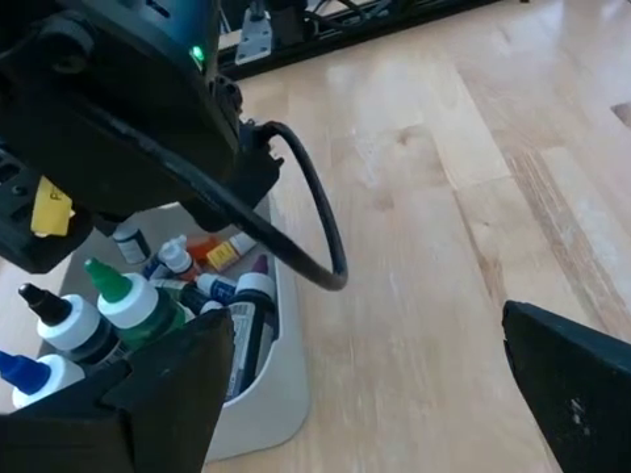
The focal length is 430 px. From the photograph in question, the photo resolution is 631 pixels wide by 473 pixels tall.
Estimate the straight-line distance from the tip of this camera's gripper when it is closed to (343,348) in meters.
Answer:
0.172

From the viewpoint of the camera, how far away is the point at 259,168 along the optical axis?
0.770 feet

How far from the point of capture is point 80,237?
0.200 m

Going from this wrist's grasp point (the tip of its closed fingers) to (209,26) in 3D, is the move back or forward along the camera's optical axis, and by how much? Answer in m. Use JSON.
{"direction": "forward", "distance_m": 0.025}

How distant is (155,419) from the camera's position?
0.068m

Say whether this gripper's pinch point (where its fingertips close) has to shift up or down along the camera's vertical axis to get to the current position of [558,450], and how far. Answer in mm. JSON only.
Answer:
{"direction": "down", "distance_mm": 23}

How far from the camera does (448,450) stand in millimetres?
216

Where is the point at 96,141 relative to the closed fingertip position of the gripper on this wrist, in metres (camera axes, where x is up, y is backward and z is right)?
(0.046, -0.009, -0.073)

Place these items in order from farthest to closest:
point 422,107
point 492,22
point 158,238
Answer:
1. point 492,22
2. point 422,107
3. point 158,238

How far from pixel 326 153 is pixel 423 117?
9.9cm

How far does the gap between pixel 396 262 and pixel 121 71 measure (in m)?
0.234

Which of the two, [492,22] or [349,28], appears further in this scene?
[349,28]

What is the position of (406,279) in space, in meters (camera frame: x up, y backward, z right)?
(-0.030, -0.293, 0.063)

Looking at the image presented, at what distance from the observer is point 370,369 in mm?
258

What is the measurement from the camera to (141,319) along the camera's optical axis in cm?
22.1

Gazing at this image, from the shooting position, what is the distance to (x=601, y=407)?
7.2 cm

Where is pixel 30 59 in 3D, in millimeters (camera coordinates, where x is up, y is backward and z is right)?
(41, -100, -66)

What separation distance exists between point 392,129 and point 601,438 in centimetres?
36.6

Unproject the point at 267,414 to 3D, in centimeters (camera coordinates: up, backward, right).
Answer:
(-8.9, -21.3, -2.4)

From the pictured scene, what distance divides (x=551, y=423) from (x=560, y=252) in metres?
0.216

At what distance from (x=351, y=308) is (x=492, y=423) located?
0.364ft

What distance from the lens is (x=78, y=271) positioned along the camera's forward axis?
302mm

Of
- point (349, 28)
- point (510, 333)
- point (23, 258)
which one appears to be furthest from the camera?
point (349, 28)

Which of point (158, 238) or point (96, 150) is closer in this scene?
point (96, 150)

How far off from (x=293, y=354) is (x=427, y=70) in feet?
1.166

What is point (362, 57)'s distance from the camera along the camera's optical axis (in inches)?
20.59

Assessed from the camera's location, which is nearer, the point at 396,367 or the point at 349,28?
the point at 396,367
